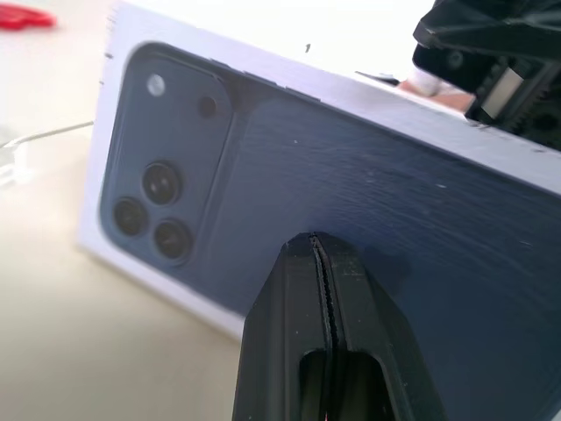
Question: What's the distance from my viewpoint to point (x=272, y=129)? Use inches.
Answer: Around 3.9 inches.

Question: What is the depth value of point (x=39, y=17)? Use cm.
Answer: Around 35.1 centimetres.

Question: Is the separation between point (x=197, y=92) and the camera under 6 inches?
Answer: Yes.

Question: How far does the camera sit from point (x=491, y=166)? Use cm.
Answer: Around 8.3 centimetres.

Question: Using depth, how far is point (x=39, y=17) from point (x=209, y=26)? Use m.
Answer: Around 0.367 metres.

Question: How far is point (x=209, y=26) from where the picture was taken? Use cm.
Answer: Around 10.0 centimetres.

